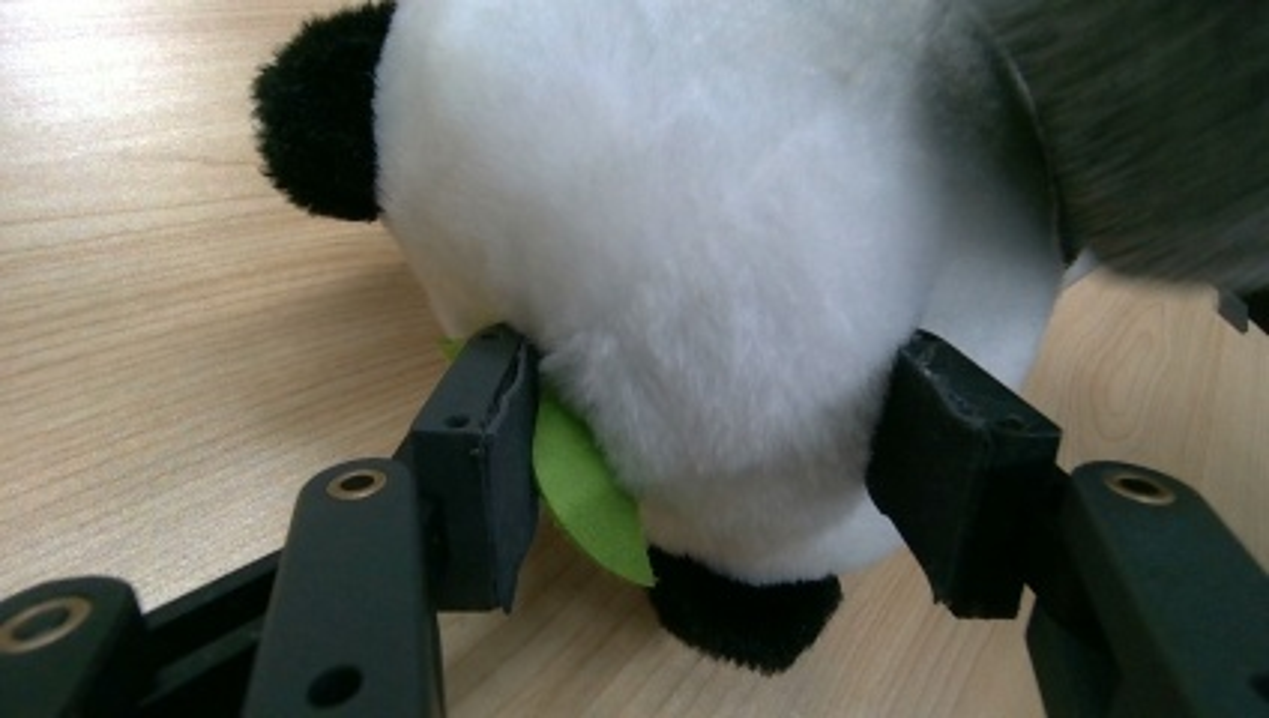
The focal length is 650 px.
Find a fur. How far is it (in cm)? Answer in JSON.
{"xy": [683, 189], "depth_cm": 9.4}
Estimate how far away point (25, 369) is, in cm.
11.3
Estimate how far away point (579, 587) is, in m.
0.13
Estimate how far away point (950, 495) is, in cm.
7.4
